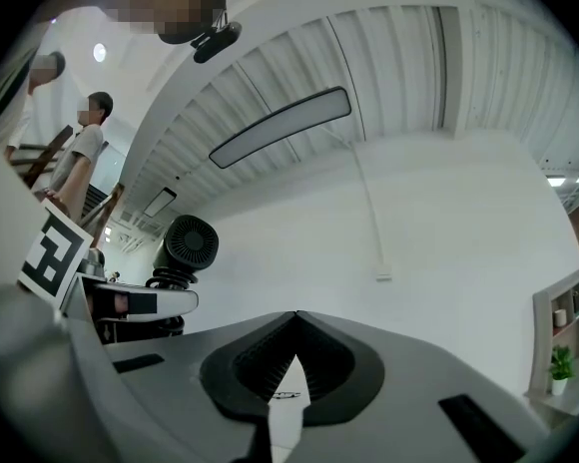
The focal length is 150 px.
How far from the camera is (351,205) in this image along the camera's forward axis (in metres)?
1.02

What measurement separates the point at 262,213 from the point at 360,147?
1.13 m

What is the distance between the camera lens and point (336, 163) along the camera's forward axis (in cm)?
127.7

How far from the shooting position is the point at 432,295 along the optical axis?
550 mm

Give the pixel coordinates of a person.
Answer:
[82, 150]

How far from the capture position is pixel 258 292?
1.07 meters

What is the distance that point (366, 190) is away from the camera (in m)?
1.01

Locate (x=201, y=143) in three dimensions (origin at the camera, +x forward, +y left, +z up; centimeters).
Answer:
(137.9, 94.8, 94.8)

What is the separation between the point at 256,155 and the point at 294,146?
431 millimetres

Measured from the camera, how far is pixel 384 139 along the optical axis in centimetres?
113.3

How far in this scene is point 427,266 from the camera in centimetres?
62.1

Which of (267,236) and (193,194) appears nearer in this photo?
(267,236)

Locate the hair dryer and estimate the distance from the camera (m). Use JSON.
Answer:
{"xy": [189, 246], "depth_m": 0.161}

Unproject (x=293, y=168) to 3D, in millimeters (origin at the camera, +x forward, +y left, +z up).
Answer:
(1536, -44, 672)

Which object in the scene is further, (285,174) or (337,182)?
(285,174)

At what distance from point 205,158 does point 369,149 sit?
1.75 metres

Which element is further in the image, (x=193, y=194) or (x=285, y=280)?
(x=193, y=194)

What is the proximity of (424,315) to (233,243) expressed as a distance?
5.182 ft

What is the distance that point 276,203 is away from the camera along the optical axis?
1.42 meters
